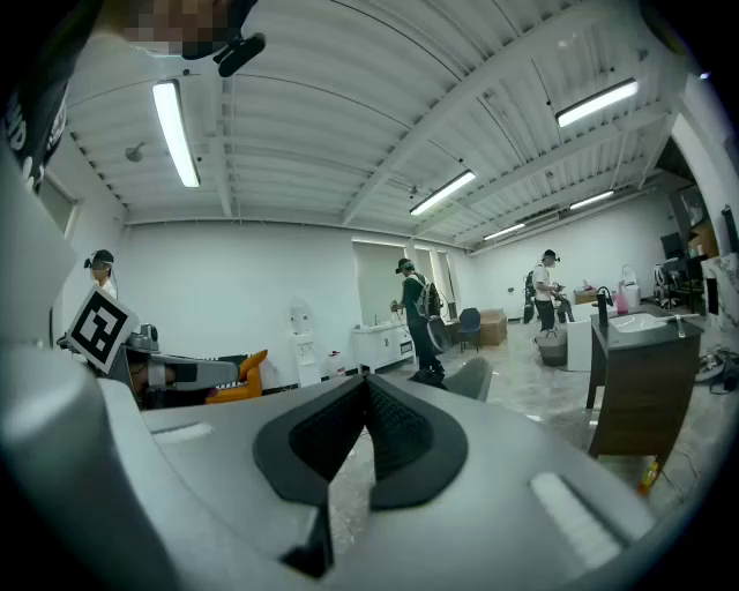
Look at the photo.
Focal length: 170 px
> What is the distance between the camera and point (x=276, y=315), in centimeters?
roughly 240.8 cm
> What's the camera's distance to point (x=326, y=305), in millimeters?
roughly 2809 mm
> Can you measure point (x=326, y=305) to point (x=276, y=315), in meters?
roughly 0.791 m
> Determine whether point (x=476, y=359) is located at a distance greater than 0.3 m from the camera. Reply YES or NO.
YES
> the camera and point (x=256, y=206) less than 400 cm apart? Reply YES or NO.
YES
